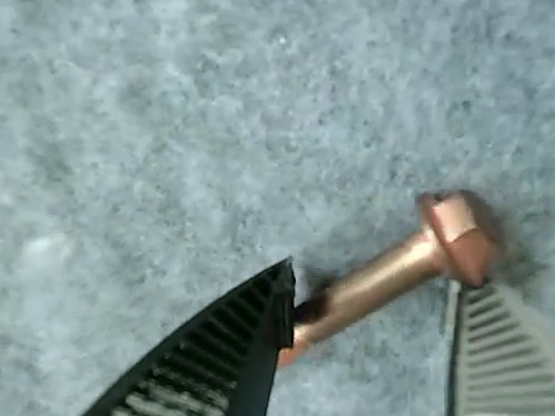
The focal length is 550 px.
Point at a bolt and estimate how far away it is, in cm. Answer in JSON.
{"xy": [387, 273], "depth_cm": 11.3}
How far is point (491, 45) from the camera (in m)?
0.102
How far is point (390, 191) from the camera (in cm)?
11.5
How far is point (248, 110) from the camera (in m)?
0.111
